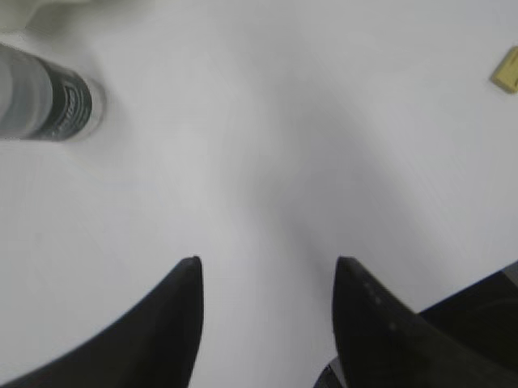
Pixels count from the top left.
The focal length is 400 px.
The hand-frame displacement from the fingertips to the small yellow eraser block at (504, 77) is 18.0 cm right, 4.0 cm up and 21.1 cm forward.
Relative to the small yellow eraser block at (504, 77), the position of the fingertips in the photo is lower.
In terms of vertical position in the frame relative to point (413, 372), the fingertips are further up.
